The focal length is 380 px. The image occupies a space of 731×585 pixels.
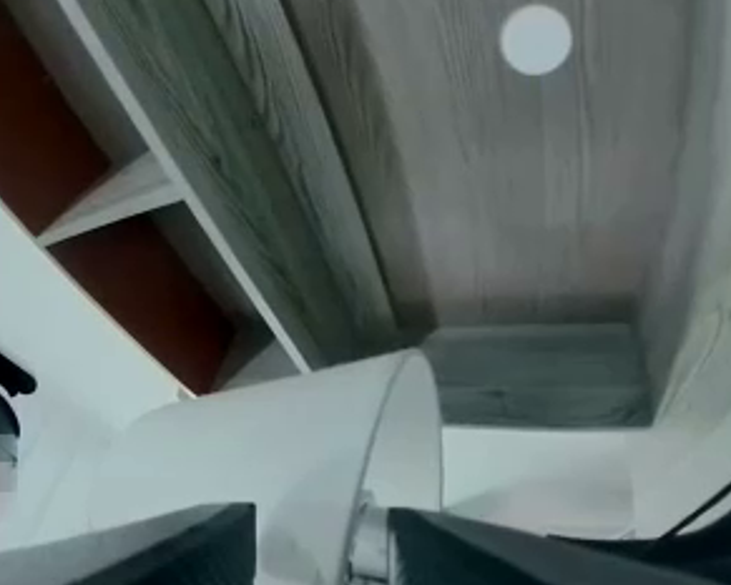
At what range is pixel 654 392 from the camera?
322 millimetres

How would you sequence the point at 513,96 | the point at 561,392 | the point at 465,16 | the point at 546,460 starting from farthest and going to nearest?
the point at 546,460, the point at 561,392, the point at 513,96, the point at 465,16

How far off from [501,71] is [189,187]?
8.87 inches

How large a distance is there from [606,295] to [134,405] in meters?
1.32

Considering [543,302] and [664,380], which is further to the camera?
[543,302]

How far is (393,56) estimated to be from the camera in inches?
9.94

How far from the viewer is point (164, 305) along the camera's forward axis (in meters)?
0.42

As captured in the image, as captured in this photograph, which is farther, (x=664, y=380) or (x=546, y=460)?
(x=546, y=460)

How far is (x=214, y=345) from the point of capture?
509mm

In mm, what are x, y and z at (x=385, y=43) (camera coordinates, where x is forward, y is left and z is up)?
(247, -17, 176)

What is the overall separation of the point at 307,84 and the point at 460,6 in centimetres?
12.0

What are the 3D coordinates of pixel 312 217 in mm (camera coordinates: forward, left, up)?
(353, 49, 71)

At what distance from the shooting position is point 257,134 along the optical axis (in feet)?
0.93

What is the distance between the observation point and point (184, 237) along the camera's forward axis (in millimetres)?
429

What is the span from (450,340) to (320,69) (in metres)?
0.32

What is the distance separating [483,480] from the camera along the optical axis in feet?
2.93

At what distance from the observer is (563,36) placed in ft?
0.73

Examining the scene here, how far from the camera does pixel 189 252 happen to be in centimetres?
44.7

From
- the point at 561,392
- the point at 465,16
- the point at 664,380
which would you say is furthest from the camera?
the point at 561,392

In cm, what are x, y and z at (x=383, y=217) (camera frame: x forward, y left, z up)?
(35.5, -1.7, 7.1)

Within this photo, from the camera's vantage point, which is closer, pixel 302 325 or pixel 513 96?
pixel 513 96

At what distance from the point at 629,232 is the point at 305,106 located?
30.2 centimetres

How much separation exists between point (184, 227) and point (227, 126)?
0.21 metres
